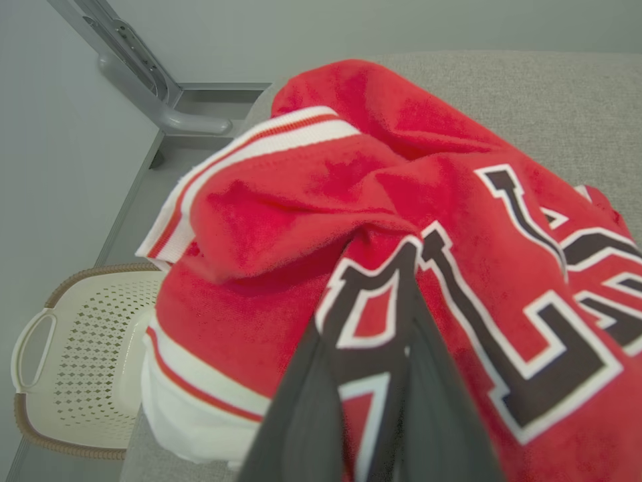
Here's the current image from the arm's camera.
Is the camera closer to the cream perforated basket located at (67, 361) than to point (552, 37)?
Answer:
no
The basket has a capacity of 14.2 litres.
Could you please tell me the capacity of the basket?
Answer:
The basket has a capacity of 14.2 litres.
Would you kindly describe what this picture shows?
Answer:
A dark gripper is at a bunched-up red fabric item with white trim and black-and-white lettering on a grey textured surface, with a cream perforated basket to the lower left.
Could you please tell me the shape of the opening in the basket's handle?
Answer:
The opening in the handle is a long, rounded oval.
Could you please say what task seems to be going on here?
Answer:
Gripping a red garment or cloth
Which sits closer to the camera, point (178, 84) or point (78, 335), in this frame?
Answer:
point (78, 335)
